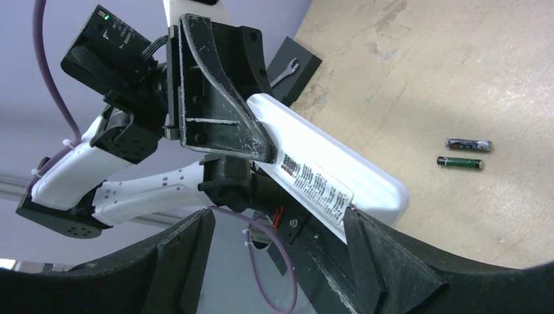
Camera-to-pixel (x=93, y=242) range, in centimetres? Tell me briefly.
=> The distance from the camera to pixel (x=93, y=242) is 77.6cm.
Please tell me whether pixel (x=432, y=157) or pixel (x=327, y=205) is farther from the camera. Tell me briefly.
=> Comparing how far pixel (x=432, y=157) and pixel (x=327, y=205) are from the camera, the farther is pixel (x=432, y=157).
Guess how far pixel (x=149, y=276) is from the lens. (Unit: centimetres) Tell me briefly.
=> From where the picture was taken, pixel (x=149, y=276) is about 7.7cm away.
